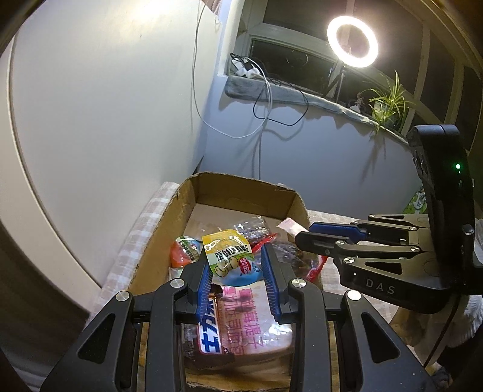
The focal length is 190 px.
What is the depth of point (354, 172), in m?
0.701
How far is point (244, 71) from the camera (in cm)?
60.6
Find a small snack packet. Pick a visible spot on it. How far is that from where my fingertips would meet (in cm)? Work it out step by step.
Where the fingertips would meet: pixel (238, 249), depth ≈ 13.1 cm
Small snack packet: pixel (230, 257), depth ≈ 10.2 cm
Ahead = object depth − fingertip depth = 10.2 − 13.1 = -2.9 cm
Right of the fingertips ≈ -0.4 cm
Down from the fingertips ≈ -0.3 cm
Distance = √(ahead² + right² + down²) = √((-2.9)² + (-0.4)² + (-0.3)²) = 2.9 cm
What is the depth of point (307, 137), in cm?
64.3
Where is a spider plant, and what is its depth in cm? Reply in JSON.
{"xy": [385, 113], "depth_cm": 49.8}
